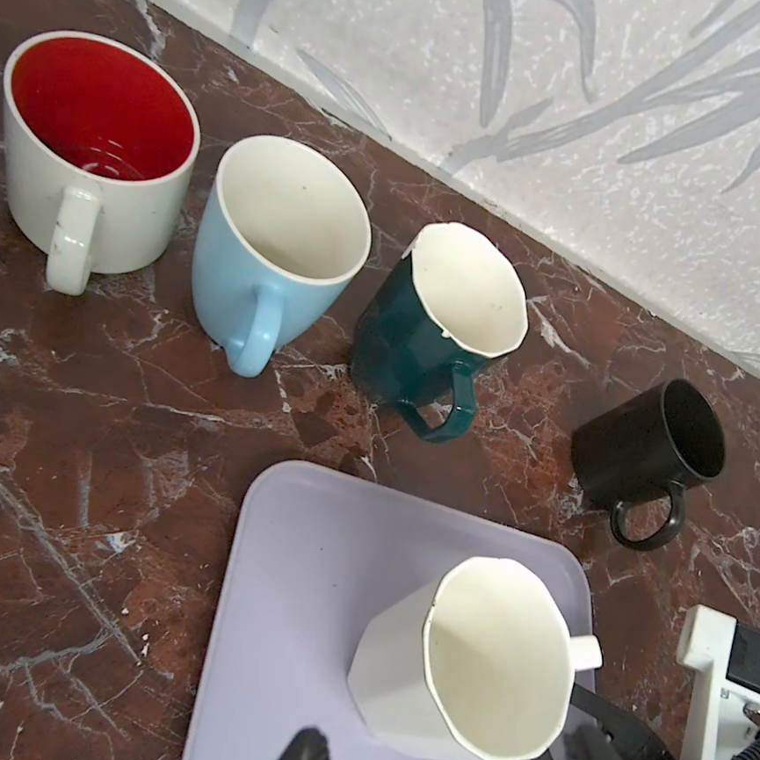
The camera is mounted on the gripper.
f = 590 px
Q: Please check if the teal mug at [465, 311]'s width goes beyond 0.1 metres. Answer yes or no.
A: no
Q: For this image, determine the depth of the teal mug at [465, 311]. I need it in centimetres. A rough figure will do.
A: Close to 37 centimetres.
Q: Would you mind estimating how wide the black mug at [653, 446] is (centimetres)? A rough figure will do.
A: It's about 12 centimetres across.
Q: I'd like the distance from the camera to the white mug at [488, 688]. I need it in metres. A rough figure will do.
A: Close to 0.31 metres.
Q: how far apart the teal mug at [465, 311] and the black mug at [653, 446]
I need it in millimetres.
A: About 188 millimetres.
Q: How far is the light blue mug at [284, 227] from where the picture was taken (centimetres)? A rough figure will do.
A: I'd estimate 35 centimetres.
